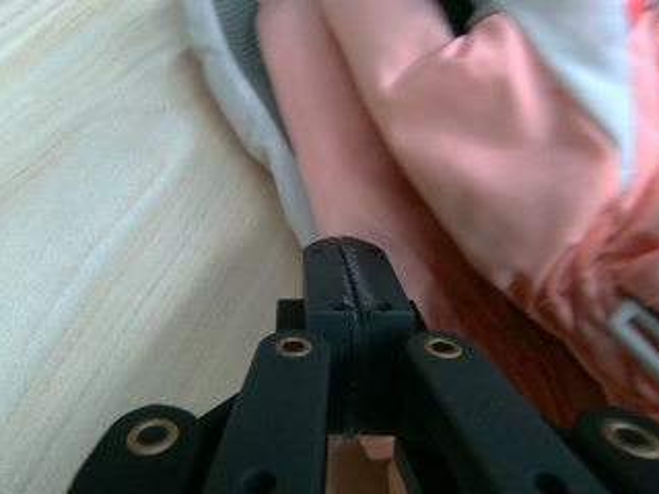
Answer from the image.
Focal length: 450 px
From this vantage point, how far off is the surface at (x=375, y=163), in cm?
The camera is 12.0 centimeters from the surface at (x=375, y=163).
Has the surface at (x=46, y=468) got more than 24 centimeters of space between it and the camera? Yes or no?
no
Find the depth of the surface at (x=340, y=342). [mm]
Its depth is about 80 millimeters.
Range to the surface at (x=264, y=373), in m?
Around 0.065 meters.
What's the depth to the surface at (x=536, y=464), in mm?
It's 51 millimeters away.
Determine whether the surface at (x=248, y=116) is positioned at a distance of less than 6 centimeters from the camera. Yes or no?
no
